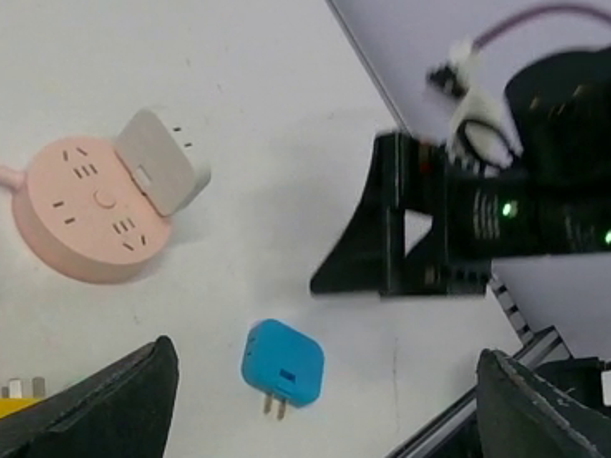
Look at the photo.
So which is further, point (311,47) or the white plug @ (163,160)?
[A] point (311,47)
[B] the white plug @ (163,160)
[A] point (311,47)
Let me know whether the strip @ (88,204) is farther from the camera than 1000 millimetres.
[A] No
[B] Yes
[A] No
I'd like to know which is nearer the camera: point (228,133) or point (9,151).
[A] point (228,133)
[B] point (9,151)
[B] point (9,151)
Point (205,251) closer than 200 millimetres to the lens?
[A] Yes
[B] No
[B] No
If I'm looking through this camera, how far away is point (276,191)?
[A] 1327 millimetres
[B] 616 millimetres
[B] 616 millimetres
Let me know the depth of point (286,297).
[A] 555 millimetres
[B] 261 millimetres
[A] 555 millimetres
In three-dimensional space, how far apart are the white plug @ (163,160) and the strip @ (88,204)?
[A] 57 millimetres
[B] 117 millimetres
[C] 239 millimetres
[A] 57 millimetres
